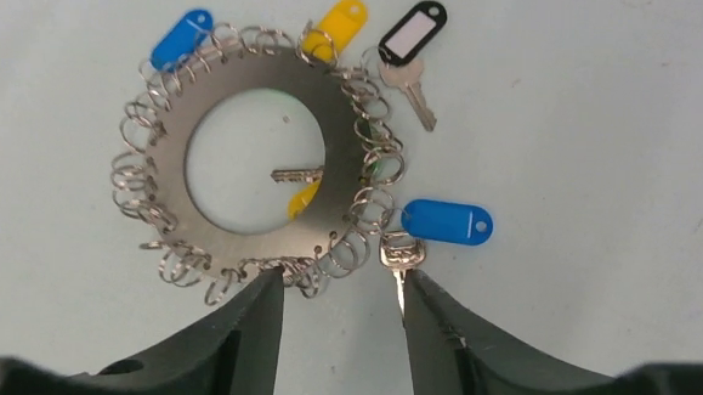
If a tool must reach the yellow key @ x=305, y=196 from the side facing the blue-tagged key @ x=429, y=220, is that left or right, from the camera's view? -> right
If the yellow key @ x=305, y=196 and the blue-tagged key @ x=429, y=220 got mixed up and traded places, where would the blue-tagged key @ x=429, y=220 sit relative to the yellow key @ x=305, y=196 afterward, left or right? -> left
